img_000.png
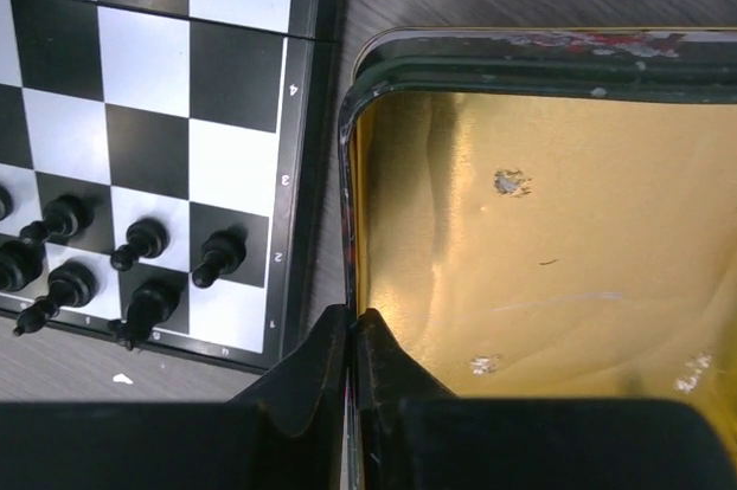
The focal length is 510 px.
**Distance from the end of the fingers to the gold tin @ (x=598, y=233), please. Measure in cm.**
8.6 cm.

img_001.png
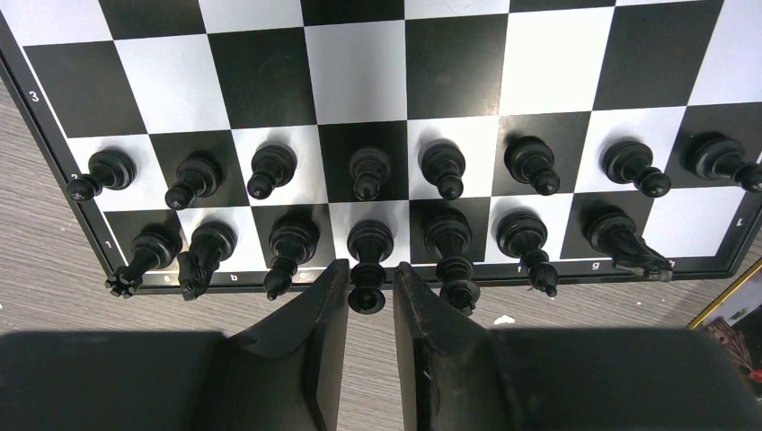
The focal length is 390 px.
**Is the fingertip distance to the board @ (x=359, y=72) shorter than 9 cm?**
Yep.

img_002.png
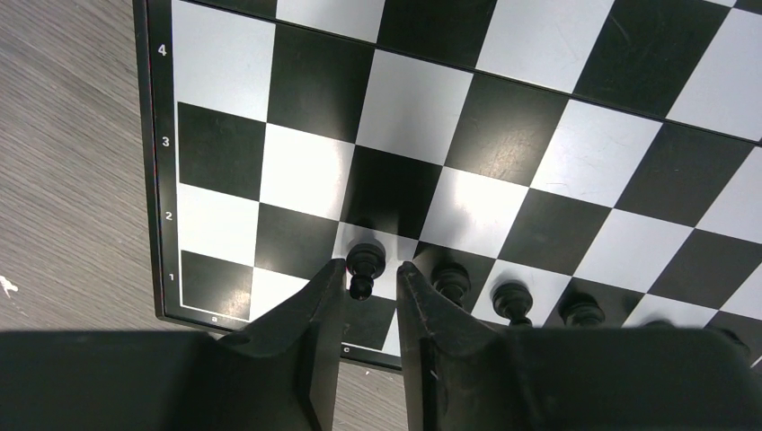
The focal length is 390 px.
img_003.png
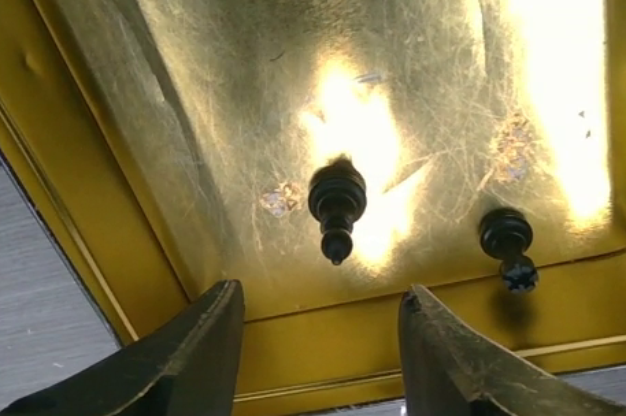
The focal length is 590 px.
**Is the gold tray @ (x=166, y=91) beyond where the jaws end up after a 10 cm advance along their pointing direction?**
Nope.

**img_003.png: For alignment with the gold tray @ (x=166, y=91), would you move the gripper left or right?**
Left.

